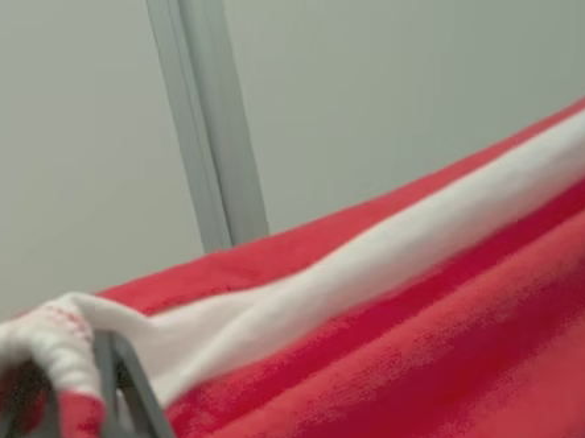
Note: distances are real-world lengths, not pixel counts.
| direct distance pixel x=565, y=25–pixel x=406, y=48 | 13.2 cm |
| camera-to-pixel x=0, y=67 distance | 39.9 cm |
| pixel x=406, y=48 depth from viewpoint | 52.6 cm |
